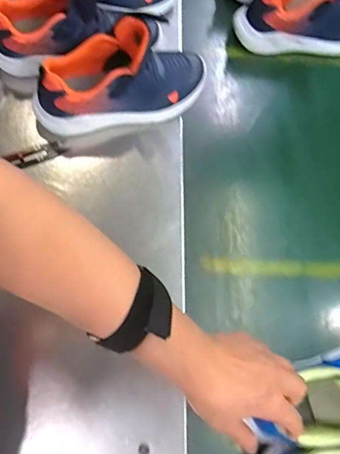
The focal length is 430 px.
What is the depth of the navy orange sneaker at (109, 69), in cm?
55.4
